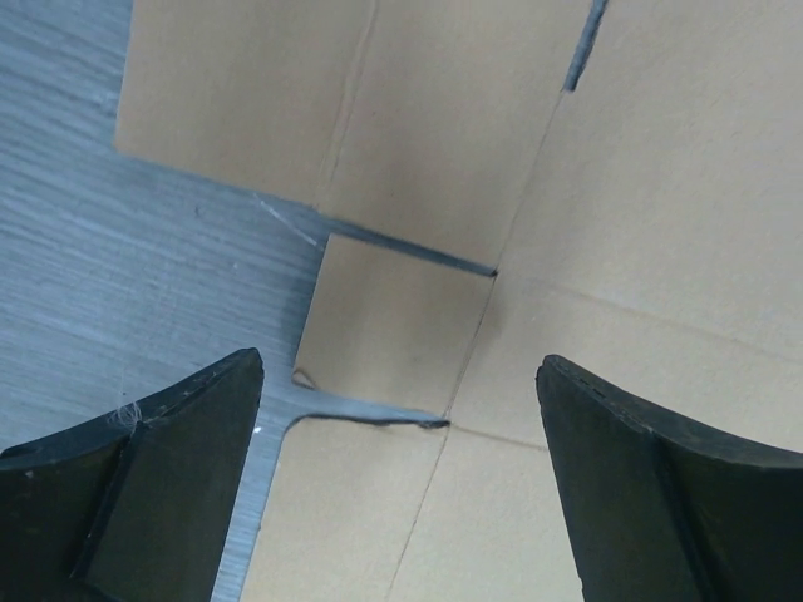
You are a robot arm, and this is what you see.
Question: Distance, please: fingertips to the cardboard near (602, 226).
Options: 3.3 inches | 4.8 inches
Answer: 3.3 inches

